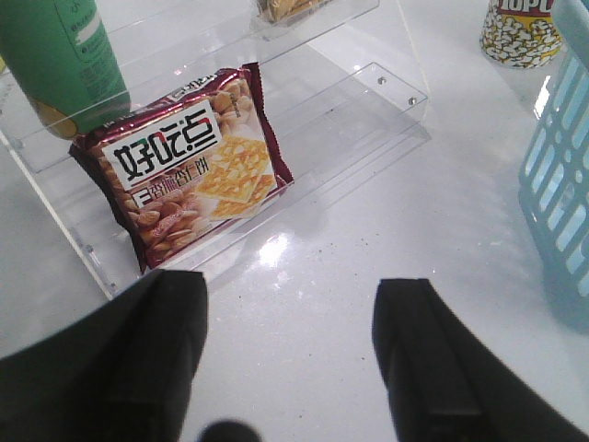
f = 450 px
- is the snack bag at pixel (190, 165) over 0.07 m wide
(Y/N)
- Y
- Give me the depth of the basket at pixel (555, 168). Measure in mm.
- Around 347 mm
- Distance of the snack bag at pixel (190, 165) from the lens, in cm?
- Around 33 cm
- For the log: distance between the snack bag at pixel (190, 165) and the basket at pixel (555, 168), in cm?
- Around 28 cm
